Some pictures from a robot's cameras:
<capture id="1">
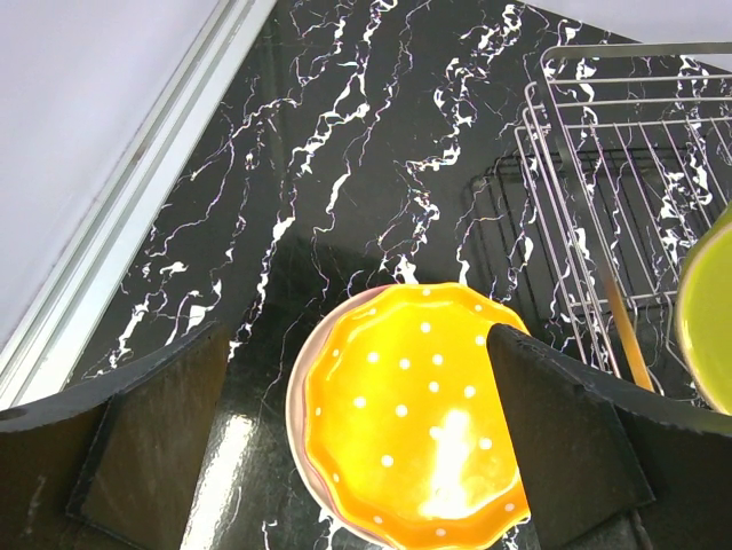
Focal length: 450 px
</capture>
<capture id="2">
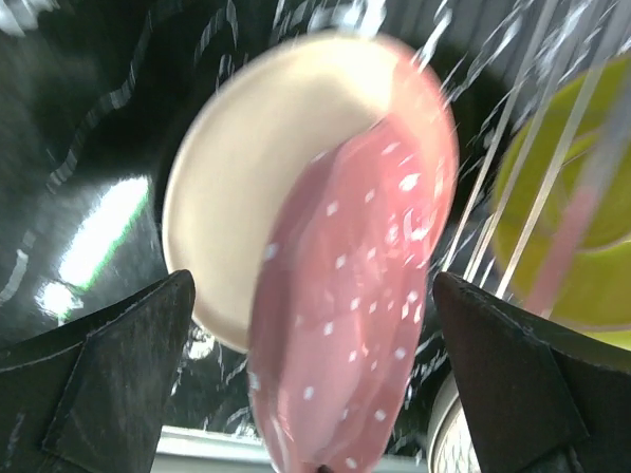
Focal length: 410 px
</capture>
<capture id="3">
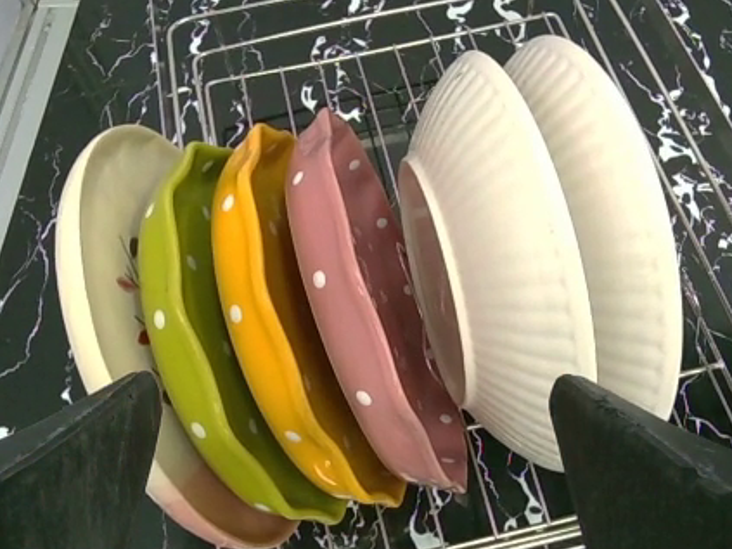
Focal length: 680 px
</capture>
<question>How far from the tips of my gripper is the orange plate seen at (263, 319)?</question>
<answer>Around 10.5 cm, I'd say.</answer>
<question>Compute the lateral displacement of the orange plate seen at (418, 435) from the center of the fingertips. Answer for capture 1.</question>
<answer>For the orange plate seen at (418, 435): 4.0 cm right.</answer>
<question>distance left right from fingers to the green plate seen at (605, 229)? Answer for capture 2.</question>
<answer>My estimate is 16.5 cm right.</answer>
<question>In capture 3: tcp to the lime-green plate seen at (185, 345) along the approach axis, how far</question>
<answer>It's 6.7 cm.</answer>
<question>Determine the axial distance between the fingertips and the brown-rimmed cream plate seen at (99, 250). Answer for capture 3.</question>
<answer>9.4 cm ahead.</answer>
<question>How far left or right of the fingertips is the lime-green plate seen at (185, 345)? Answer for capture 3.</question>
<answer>6.5 cm left, approximately.</answer>
